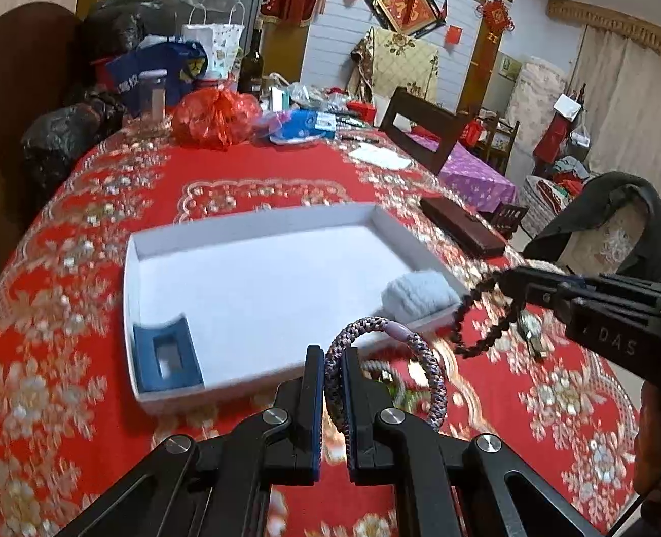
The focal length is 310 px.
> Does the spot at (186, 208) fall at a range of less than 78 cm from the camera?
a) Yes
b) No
a
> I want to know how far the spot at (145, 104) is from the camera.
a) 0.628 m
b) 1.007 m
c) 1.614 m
a
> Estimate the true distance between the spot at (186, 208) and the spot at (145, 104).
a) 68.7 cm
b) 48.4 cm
b
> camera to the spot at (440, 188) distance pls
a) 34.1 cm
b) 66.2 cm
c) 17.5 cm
b
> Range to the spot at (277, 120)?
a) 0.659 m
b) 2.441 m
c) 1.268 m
a
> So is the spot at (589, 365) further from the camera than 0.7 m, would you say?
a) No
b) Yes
a
